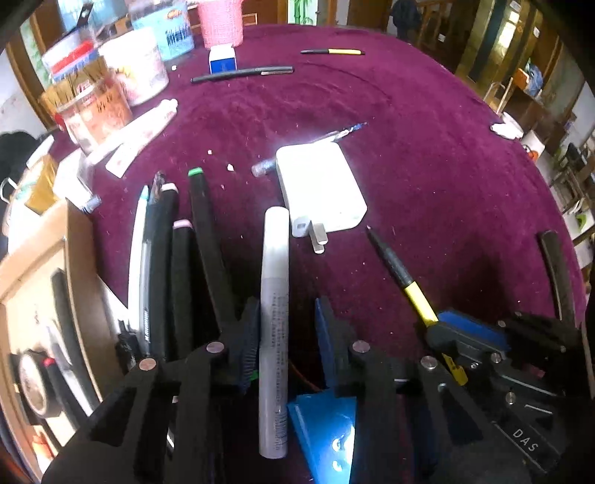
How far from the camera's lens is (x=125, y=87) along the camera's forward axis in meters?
0.192

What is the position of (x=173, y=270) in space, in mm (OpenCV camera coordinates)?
(-66, 15, 123)

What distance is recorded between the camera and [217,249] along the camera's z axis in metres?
0.129

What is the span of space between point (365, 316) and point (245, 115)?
0.208m

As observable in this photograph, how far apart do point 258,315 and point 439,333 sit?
0.345 ft

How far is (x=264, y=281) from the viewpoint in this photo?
119mm

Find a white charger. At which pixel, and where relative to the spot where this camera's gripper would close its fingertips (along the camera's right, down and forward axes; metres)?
(320, 190), offset (0.020, -0.067, 0.003)

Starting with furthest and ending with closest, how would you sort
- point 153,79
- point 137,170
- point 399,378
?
point 153,79 > point 137,170 > point 399,378

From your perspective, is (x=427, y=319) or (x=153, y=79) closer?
(x=427, y=319)

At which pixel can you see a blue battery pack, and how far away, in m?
[327,436], 0.080 m

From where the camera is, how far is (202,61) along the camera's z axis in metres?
0.277

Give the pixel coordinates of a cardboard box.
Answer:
[41, 298]

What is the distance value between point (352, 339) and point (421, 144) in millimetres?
214

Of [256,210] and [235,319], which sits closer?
[235,319]

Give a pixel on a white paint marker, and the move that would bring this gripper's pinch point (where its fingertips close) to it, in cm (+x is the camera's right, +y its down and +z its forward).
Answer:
(275, 298), offset (-0.5, -0.8, -1.7)

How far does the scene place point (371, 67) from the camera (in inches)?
10.88

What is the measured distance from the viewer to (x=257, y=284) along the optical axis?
0.442ft

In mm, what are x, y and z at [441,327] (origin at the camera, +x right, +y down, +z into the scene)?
(90, 48, 105)

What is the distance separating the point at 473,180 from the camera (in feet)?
0.587

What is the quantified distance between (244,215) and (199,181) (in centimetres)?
4.3

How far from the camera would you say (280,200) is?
6.21 inches
